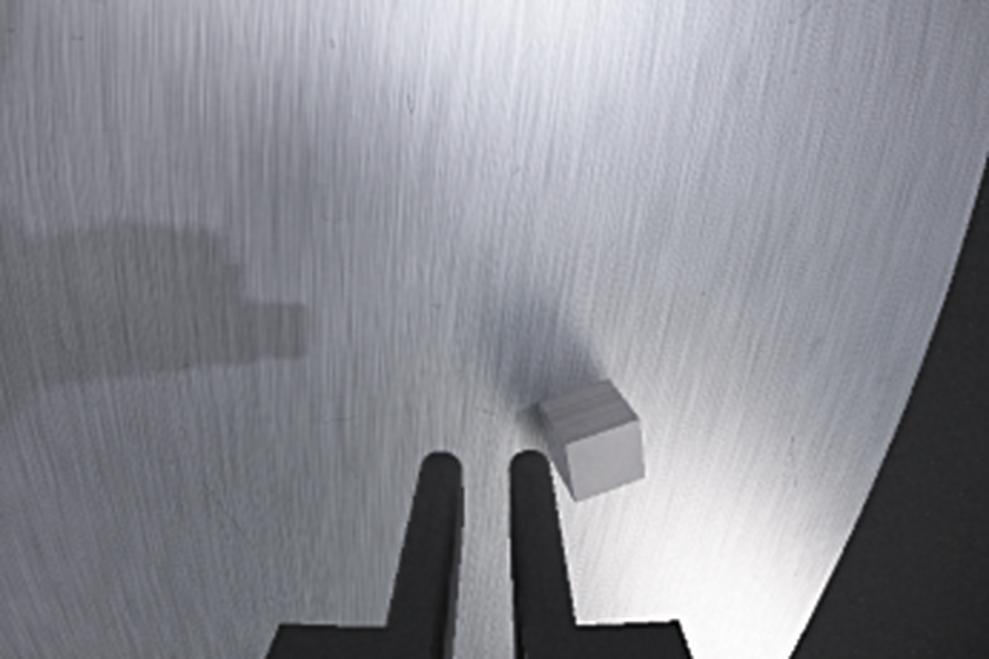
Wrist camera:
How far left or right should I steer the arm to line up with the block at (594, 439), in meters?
Maybe 0.033 meters to the right.

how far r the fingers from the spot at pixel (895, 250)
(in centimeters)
About 22.0 centimeters from the spot at pixel (895, 250).

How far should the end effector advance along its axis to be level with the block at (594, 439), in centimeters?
9.4 centimeters ahead.

